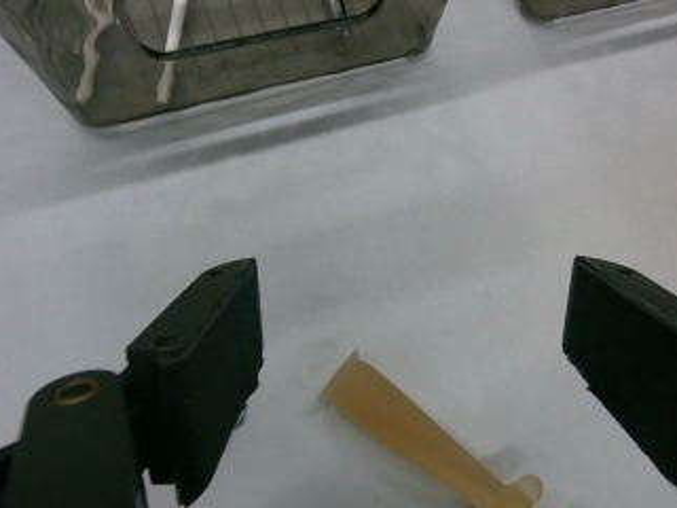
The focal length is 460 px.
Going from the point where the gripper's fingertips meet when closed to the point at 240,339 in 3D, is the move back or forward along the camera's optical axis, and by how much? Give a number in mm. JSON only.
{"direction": "back", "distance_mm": 24}

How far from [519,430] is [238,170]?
14.6 centimetres

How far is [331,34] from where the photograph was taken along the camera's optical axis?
0.172m

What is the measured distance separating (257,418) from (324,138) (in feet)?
0.363

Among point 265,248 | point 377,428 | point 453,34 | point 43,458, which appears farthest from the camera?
point 453,34

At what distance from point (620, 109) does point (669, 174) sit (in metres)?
0.038

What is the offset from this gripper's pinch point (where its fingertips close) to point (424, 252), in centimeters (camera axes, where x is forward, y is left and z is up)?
(6.8, -1.5, 0.8)

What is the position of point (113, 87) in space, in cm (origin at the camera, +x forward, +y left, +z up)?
(16.3, 7.6, 5.7)

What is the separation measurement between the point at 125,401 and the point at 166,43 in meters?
0.125

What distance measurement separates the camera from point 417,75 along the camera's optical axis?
20.2 cm

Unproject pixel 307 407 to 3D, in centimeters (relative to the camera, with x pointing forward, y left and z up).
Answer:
(16.2, 1.0, -5.4)

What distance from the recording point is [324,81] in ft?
0.648

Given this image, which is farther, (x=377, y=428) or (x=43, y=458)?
(x=377, y=428)

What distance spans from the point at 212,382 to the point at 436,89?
169mm

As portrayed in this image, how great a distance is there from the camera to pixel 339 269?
0.176 m

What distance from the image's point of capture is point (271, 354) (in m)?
0.167

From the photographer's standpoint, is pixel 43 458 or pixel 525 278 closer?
pixel 43 458

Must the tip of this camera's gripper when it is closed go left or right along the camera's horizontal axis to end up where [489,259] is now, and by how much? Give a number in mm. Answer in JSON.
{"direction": "right", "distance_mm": 42}

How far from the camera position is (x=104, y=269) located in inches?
6.75

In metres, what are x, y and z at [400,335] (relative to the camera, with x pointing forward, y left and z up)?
(0.171, -0.024, -0.031)

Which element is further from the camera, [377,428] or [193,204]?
[193,204]

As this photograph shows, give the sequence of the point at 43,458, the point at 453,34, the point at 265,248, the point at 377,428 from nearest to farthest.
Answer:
the point at 43,458 < the point at 377,428 < the point at 265,248 < the point at 453,34

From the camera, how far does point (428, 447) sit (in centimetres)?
15.4

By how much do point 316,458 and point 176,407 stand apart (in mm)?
104

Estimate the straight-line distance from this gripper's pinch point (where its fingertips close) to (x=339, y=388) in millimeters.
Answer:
64

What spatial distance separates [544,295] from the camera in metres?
0.178

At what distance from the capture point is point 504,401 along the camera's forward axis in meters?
0.166
